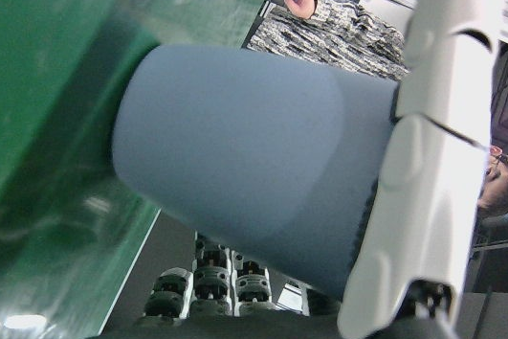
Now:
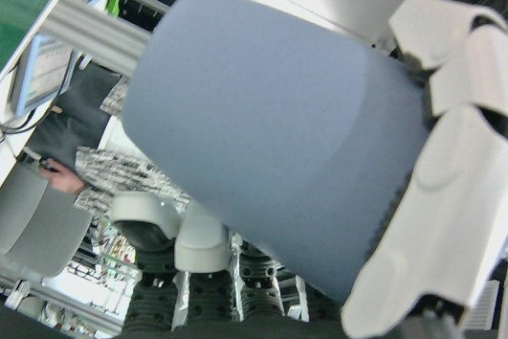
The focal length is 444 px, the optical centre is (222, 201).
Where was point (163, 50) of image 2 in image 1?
moved
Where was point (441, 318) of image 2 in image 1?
on the gripper
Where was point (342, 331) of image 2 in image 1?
on the gripper
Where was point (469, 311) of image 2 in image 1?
on the gripper
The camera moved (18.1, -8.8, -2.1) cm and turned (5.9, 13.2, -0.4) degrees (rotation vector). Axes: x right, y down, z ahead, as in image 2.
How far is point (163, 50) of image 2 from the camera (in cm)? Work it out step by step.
Match in image 1: it moved, so can't triangulate
Depth ≈ 11.2 cm
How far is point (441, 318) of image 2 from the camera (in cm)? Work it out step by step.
Match in image 1: it moves with the camera, so can't triangulate
Depth ≈ 6.7 cm
